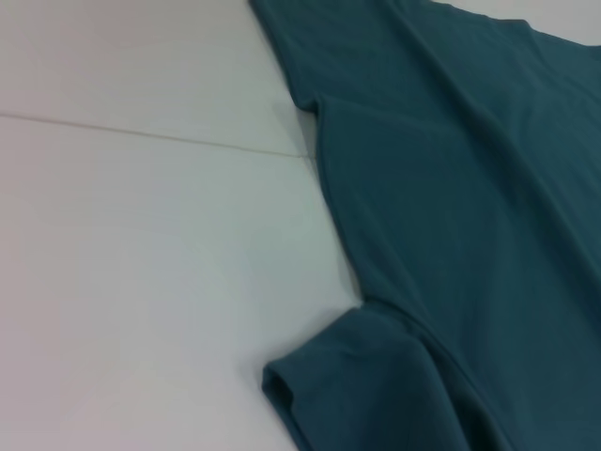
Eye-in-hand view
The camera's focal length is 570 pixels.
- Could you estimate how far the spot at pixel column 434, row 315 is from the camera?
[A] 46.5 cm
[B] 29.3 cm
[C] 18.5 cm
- B
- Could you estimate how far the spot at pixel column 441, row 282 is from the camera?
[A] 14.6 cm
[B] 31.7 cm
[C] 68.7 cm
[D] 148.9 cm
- B
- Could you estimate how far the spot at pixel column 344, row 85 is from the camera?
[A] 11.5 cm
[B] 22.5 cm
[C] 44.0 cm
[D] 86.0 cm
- C
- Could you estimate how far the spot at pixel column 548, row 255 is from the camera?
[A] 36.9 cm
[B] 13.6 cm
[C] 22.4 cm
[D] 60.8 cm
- A
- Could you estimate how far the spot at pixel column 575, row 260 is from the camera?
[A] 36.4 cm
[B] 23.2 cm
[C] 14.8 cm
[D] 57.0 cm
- A
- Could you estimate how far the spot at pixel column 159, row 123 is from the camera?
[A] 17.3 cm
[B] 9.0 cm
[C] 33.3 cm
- C
